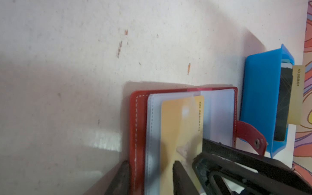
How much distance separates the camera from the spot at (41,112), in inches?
2.6 in
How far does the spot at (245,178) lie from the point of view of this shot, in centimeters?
10.6 cm
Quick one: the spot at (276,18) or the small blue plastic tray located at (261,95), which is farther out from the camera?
the spot at (276,18)
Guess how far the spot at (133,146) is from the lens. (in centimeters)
9.4 cm
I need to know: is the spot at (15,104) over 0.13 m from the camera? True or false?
false
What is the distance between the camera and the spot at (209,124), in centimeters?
15.0 cm
